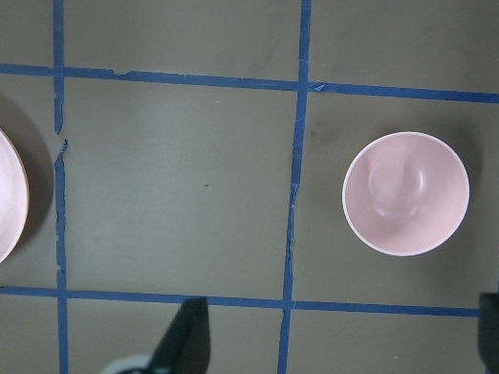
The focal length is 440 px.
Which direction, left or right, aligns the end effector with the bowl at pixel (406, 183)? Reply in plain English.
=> To bring the tool in line with the bowl at pixel (406, 183), nudge it right.
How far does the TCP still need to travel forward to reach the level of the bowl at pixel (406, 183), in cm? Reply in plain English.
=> Along the gripper's pointing direction, the bowl at pixel (406, 183) lies ahead of the fingertips by 30.8 centimetres.
